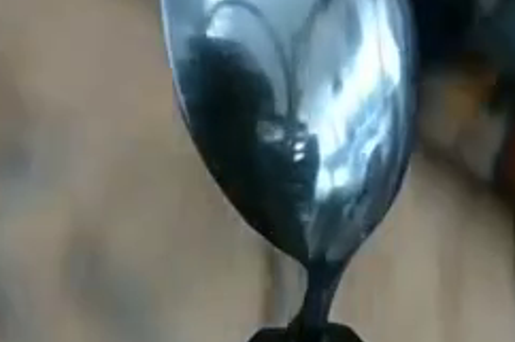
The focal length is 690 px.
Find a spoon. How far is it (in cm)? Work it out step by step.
Pixel: (284, 3)
Edges: (179, 104), (415, 70)
Apparent span = √((415 − 179)² + (104 − 70)²) = 238 px
True span ≈ 3.6 cm
Depth = focal length × true span ÷ apparent span = 690 × 3.6 ÷ 238 = 10.4 cm
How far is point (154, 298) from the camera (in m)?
0.384
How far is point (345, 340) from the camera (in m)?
0.097
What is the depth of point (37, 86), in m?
0.462
